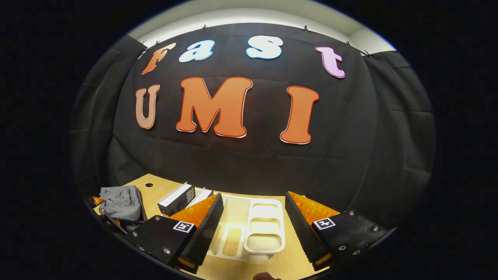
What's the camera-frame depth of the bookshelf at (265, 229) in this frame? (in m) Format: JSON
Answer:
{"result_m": 0.244}
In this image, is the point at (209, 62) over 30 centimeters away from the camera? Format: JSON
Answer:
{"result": true}
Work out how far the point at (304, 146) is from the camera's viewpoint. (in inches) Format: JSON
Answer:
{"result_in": 23.0}
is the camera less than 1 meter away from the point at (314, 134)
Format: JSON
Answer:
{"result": true}
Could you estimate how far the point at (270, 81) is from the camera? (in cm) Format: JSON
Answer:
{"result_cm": 50.4}
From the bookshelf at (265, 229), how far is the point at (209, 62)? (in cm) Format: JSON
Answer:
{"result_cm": 80.1}
